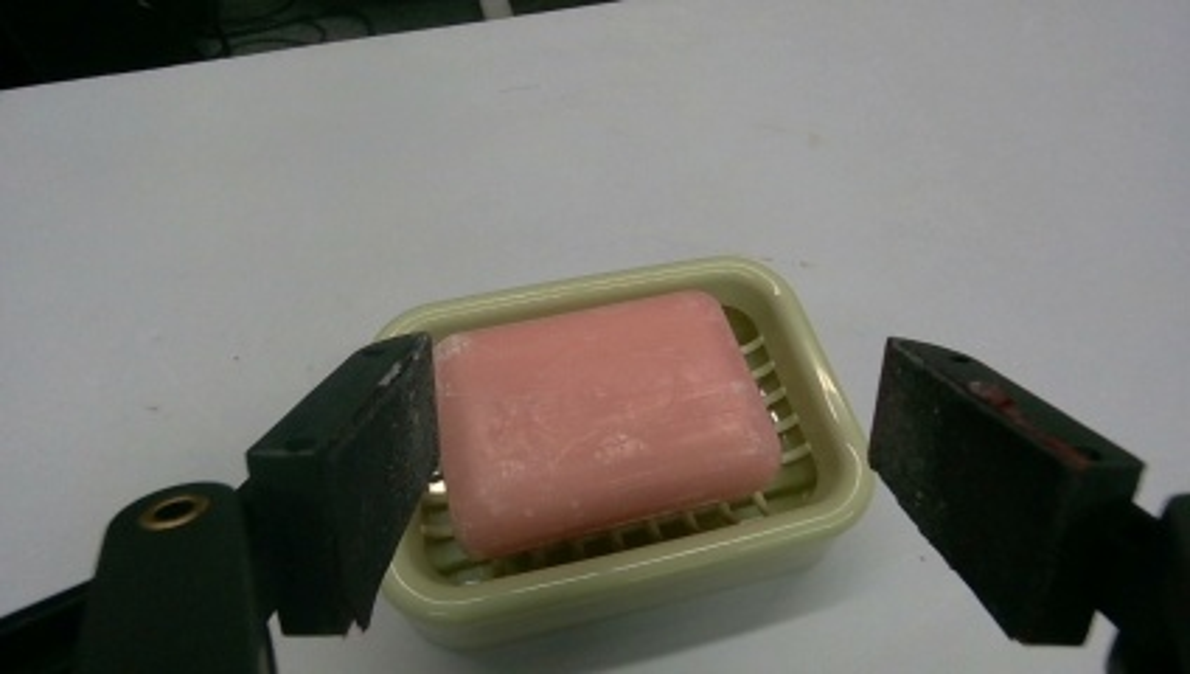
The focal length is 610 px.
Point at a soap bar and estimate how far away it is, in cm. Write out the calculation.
Position in the image: (604, 414)
Opposite edges: (574, 313), (625, 520)
Size in pixels = sqrt((625 - 574)**2 + (520 - 313)**2) = 213 px
True size ~ 5.1 cm
Distance = focal length * true size / size in pixels = 610 * 5.1 / 213 = 14.6 cm
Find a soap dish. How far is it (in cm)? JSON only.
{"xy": [784, 534], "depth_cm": 14.0}
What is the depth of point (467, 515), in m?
0.13
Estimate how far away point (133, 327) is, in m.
0.20
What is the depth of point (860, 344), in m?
0.20
